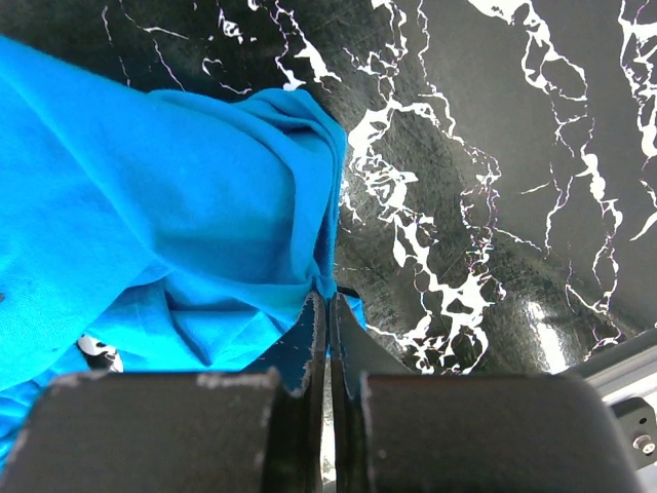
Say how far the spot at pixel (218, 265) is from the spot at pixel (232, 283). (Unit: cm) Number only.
0.9

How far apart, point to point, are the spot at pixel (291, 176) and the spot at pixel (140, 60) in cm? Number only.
8.8

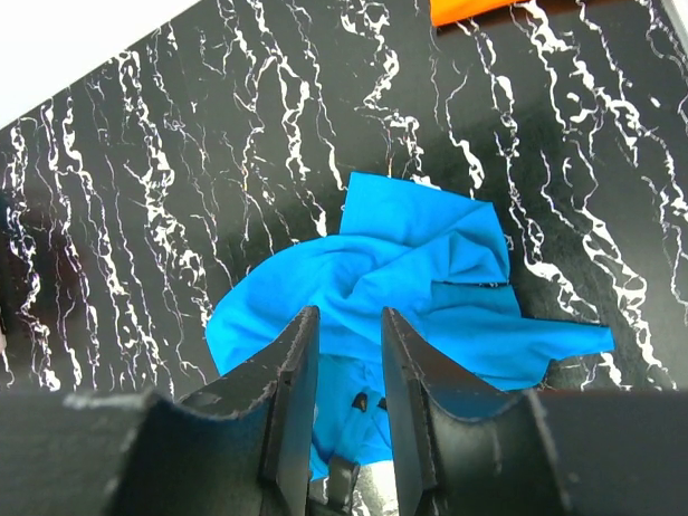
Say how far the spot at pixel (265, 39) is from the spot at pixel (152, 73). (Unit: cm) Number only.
17.6

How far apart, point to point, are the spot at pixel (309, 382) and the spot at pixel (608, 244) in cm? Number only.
38.6

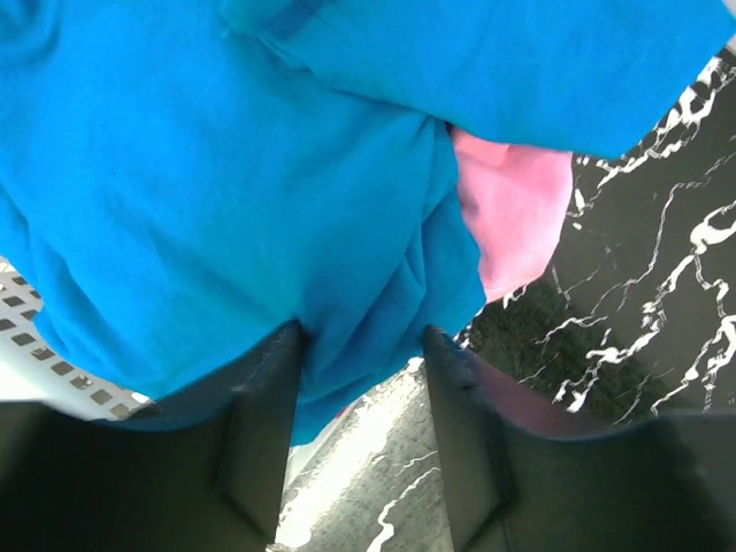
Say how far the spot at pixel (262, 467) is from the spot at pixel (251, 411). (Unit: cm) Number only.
1.9

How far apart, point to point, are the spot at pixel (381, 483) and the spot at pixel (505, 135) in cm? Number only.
22.9

